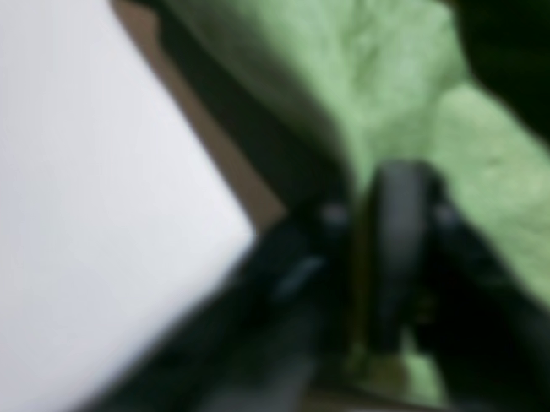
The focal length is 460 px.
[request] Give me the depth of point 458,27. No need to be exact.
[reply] About 13 centimetres
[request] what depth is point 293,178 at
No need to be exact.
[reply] About 12 centimetres
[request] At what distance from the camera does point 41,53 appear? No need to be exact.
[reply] About 12 centimetres
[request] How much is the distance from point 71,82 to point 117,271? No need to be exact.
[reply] About 5 centimetres
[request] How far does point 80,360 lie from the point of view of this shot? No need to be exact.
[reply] About 11 centimetres
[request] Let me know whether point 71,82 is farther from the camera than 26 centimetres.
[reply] No
